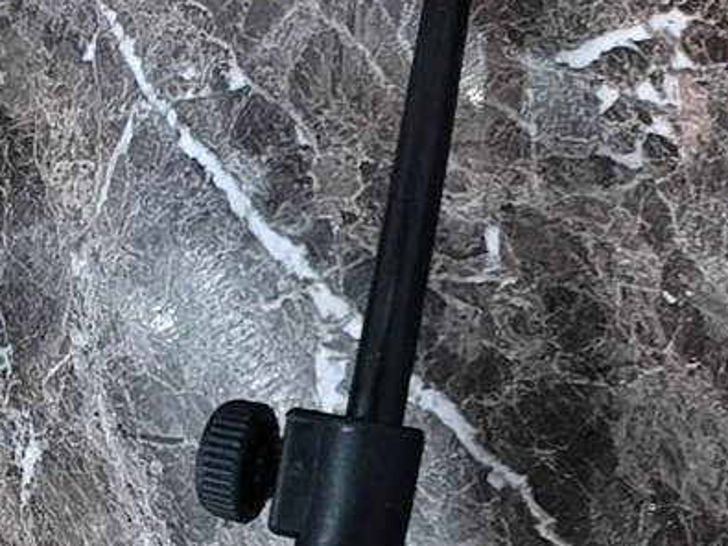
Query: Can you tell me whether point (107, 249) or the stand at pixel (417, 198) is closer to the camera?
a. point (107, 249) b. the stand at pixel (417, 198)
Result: b
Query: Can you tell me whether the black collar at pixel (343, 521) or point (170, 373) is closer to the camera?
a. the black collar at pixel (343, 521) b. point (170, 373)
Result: a
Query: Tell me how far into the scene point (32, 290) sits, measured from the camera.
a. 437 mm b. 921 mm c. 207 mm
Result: c
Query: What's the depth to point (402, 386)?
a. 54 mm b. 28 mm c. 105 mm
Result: c
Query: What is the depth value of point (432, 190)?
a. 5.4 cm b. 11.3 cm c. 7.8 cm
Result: b
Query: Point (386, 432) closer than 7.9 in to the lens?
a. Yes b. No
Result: a
